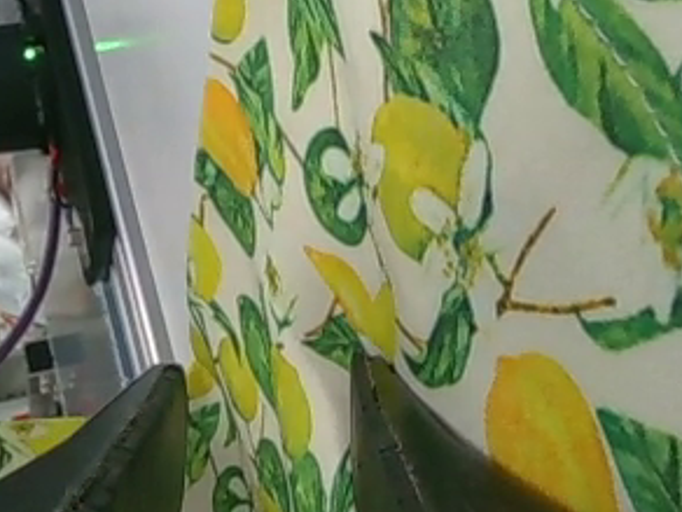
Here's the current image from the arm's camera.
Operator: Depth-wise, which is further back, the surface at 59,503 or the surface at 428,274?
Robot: the surface at 428,274
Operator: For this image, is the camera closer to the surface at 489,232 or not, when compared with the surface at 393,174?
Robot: yes
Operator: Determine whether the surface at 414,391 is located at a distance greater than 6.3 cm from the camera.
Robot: yes
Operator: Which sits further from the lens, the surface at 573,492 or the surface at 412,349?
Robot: the surface at 412,349
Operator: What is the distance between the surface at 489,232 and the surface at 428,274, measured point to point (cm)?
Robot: ~1.9 cm
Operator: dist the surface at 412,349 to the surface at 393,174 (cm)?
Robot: ~2.7 cm
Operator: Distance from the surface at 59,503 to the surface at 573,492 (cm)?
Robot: ~5.8 cm
